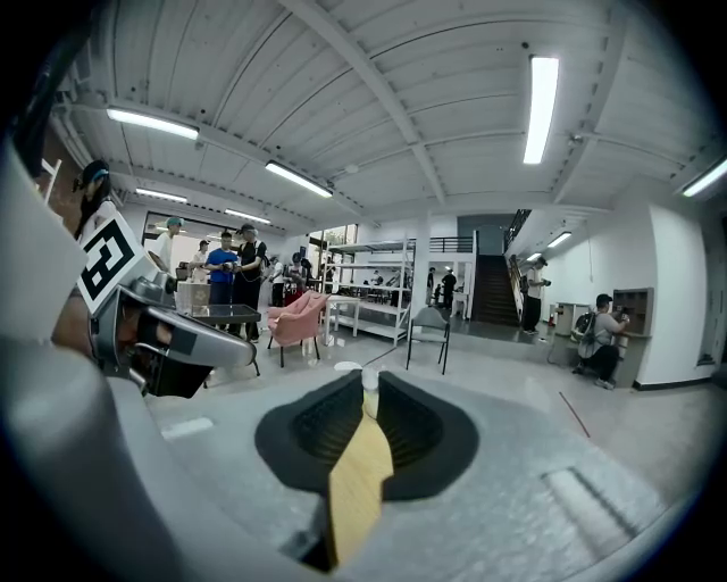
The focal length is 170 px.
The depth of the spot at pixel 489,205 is 2.64m.
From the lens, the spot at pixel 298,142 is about 1.98m away.
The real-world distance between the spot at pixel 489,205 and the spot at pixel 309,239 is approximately 5.37m.
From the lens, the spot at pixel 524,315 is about 3.58m away.
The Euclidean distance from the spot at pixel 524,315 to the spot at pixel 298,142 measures 6.10m.
